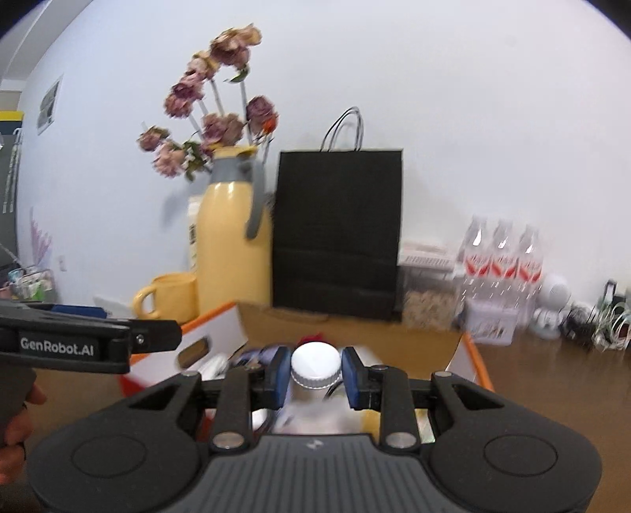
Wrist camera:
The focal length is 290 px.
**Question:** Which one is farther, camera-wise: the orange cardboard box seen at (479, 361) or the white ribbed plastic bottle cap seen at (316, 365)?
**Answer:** the orange cardboard box

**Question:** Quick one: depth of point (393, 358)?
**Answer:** ~0.371 m

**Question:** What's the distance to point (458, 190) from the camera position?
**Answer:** ~0.547 m

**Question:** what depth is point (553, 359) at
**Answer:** ~0.383 m

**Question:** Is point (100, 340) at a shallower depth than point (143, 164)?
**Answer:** yes

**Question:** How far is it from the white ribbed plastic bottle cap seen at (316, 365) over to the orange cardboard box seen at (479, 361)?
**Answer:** ~0.218 m

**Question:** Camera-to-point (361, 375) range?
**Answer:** ~0.105 m

